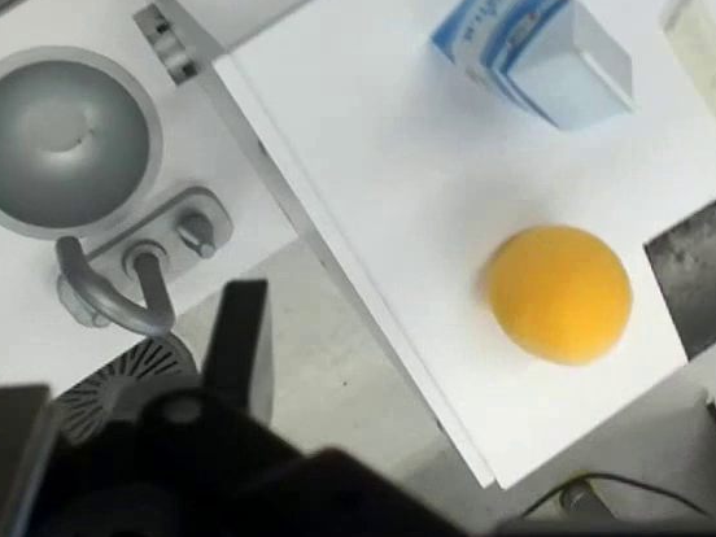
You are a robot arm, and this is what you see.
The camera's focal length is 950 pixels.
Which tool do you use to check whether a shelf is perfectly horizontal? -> A spirit level
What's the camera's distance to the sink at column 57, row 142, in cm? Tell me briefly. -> The distance from the camera to the sink at column 57, row 142 is 78.1 cm.
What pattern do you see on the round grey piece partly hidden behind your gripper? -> It has dark slots spreading out from its middle like spokes.
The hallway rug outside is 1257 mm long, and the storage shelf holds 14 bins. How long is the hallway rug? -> The hallway rug is 1257 mm long.
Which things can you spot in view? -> I can see a round sink, a faucet, a blue-and-white carton, a yellow-orange rounded object, white countertops, a cable and part of my gripper.
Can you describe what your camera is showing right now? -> I'm looking down at white countertops with a grey sink and faucet on one side and a yellow-orange rounded object and a carton on the other, with my dark gripper at the bottom.
